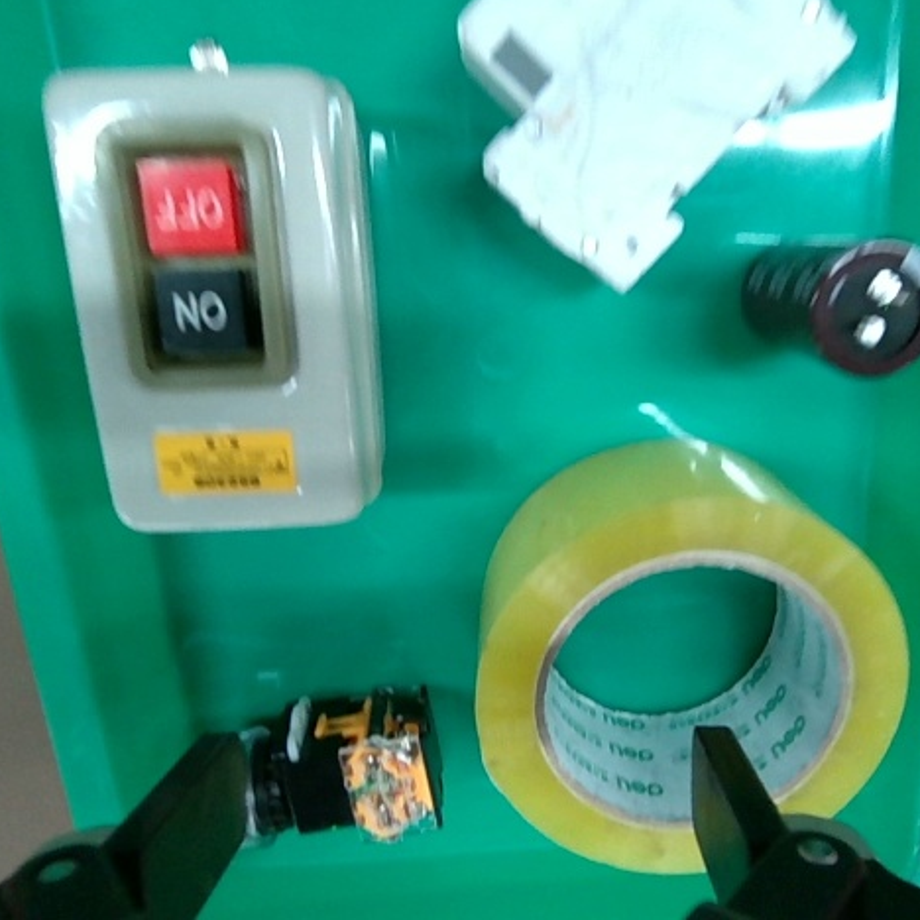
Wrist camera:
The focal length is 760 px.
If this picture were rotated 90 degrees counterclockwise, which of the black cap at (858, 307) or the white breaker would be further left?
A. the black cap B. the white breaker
B.

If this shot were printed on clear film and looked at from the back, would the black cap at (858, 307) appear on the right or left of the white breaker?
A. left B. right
A.

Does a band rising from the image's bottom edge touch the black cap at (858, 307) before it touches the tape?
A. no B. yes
A.

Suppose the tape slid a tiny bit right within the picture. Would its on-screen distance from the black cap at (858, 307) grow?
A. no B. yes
A.

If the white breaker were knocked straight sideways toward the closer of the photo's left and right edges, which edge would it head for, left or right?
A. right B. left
A.

